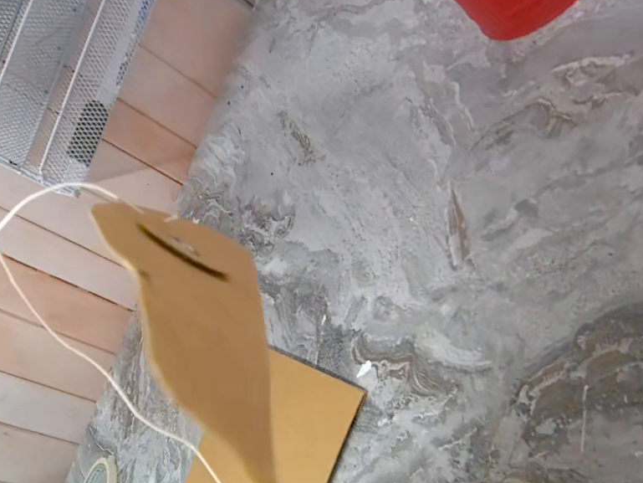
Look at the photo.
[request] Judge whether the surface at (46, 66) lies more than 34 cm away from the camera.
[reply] Yep
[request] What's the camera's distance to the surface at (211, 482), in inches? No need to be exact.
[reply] ~17 in
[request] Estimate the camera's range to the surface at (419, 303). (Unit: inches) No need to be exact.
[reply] ~13 in
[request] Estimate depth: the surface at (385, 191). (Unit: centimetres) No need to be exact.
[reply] ~41 cm
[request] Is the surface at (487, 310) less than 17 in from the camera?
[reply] Yep
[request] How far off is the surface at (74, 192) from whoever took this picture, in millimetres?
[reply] ~648 mm
